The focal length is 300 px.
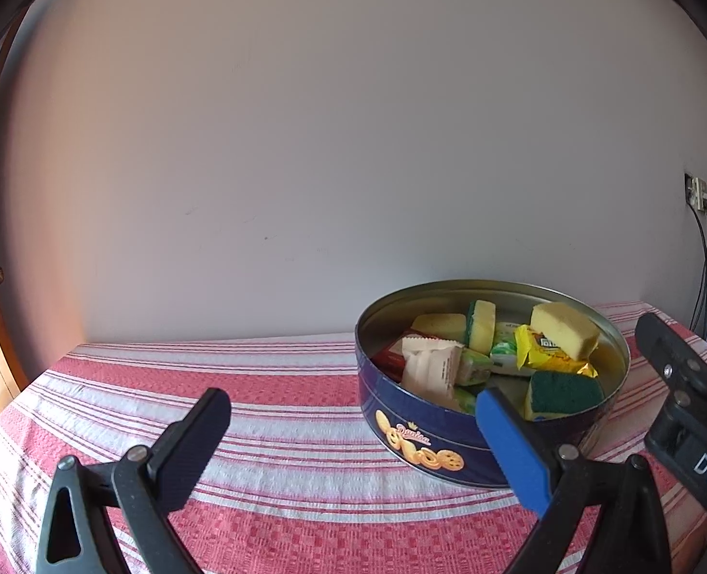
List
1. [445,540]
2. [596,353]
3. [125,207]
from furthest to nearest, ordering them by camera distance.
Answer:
[125,207] > [596,353] > [445,540]

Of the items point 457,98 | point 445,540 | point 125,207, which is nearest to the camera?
point 445,540

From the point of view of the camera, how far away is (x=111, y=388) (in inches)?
10.61

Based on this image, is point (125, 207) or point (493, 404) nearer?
point (493, 404)

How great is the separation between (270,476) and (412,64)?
1.487 ft

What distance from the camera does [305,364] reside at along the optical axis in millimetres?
323

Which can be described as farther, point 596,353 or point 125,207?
point 125,207

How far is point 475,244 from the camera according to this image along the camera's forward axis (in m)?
0.363

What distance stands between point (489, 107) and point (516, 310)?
264mm

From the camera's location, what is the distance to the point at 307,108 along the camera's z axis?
314 mm

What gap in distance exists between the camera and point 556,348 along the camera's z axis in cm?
21.8

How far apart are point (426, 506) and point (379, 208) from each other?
31.5 cm

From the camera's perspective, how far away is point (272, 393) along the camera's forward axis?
0.897 ft

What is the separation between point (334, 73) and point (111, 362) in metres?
0.517

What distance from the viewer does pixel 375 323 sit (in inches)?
12.12

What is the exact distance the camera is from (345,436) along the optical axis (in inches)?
8.44

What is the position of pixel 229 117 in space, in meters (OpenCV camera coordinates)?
(-0.160, -0.225, 0.316)

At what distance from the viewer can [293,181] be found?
345 mm

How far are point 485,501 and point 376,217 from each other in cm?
31.8

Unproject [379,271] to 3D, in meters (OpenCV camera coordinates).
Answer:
(0.033, -0.020, 0.377)

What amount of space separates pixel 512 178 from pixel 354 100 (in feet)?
0.743

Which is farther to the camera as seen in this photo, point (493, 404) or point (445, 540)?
point (445, 540)

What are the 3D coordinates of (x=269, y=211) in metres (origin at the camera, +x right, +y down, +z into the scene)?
(-0.106, -0.097, 0.356)
